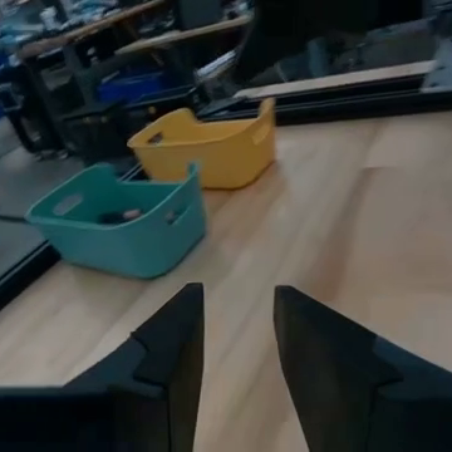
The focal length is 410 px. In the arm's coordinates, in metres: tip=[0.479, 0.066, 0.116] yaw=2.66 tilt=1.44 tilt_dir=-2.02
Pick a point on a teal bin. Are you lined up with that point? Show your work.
Teal bin: pixel (137, 249)
Going straight down, the gripper lands: below the image
Error right in the image ≈ -0.077 m
Error up in the image ≈ 0.175 m
Image right, in the arm's axes = (cos(yaw), sin(yaw)) = (cos(2.66), sin(2.66)) = (-0.886, 0.463)
Image up, in the arm's axes = (-sin(yaw), cos(yaw)) = (-0.463, -0.886)
Move = error right · image right + error up · image up = -0.077 · (-0.886, 0.463) + 0.175 · (-0.463, -0.886) = (-0.013, -0.191) m
New position = tip + move = (0.479, 0.066) + (-0.013, -0.191) = (0.466, -0.125) m
Distance to move = √((-0.013)² + (-0.191)²) = 0.191 m
Lined up (within 0.02 m)? 0.191 ≥ 0.02, so no
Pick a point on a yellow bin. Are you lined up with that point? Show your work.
Yellow bin: pixel (231, 145)
Going straight down, the gripper lands: below the image
Error right in the image ≈ 0.008 m
Error up in the image ≈ 0.291 m
Image right, in the arm's axes = (cos(yaw), sin(yaw)) = (cos(2.66), sin(2.66)) = (-0.886, 0.463)
Image up, in the arm's axes = (-sin(yaw), cos(yaw)) = (-0.463, -0.886)
Move = error right · image right + error up · image up = 0.008 · (-0.886, 0.463) + 0.291 · (-0.463, -0.886) = (-0.142, -0.254) m
New position = tip + move = (0.479, 0.066) + (-0.142, -0.254) = (0.337, -0.188) m
Distance to move = √((-0.142)² + (-0.254)²) = 0.291 m
Lined up (within 0.02 m)? 0.291 ≥ 0.02, so no
